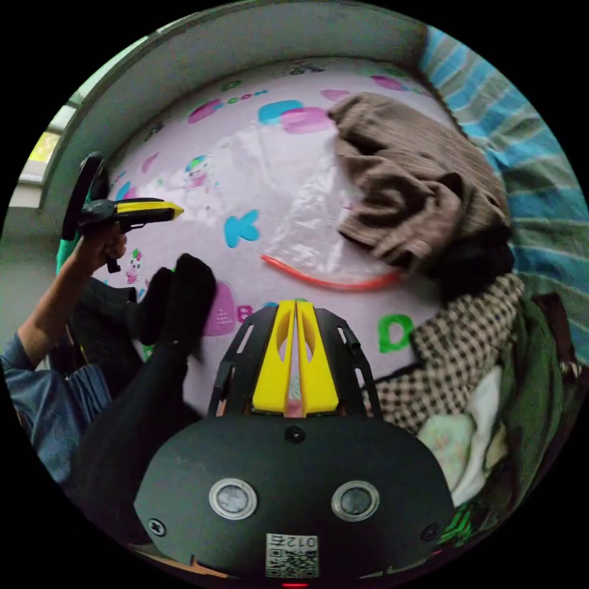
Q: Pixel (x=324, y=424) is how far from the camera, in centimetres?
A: approximately 4.6 centimetres
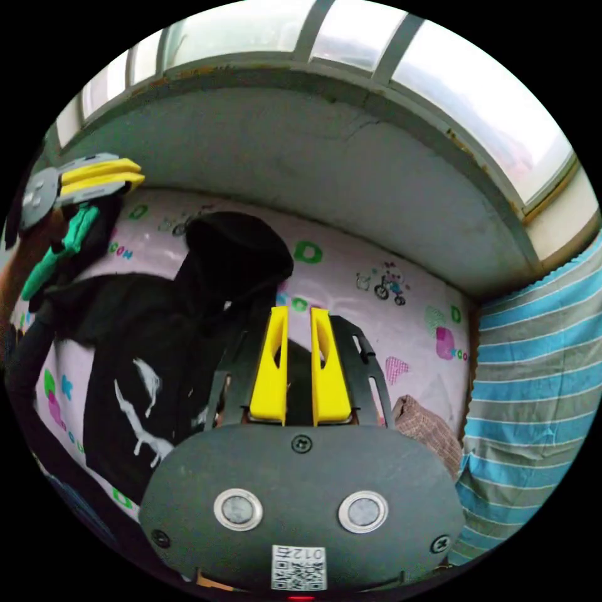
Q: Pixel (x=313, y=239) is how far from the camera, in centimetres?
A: approximately 49.2 centimetres
